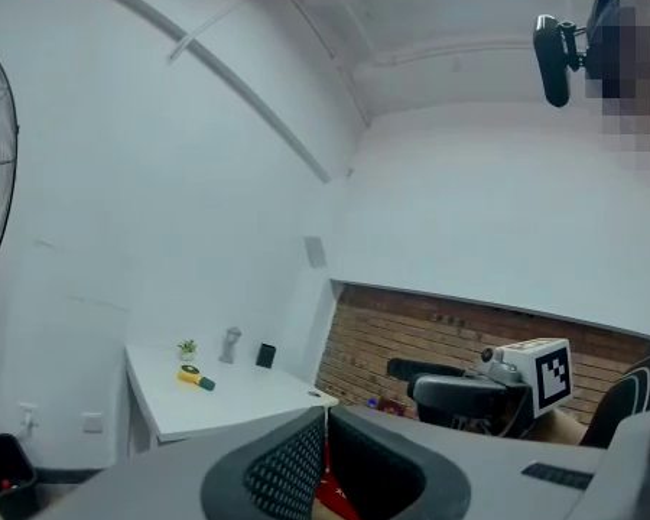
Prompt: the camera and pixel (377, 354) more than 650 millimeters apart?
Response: yes

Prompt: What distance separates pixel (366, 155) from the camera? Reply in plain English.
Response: Depth: 1838 millimeters.

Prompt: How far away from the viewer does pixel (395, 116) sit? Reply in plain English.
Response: That's 1885 millimeters.

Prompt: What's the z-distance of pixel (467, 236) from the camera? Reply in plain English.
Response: It's about 1149 millimeters away.

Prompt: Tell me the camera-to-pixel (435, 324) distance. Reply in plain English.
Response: Close to 1167 millimeters.

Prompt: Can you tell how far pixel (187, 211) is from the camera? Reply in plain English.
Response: Looks like 897 millimeters.

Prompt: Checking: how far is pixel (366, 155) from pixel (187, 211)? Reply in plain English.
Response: Estimated: 1506 millimeters.

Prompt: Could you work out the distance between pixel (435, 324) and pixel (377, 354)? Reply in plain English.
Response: Roughly 404 millimeters in a straight line.

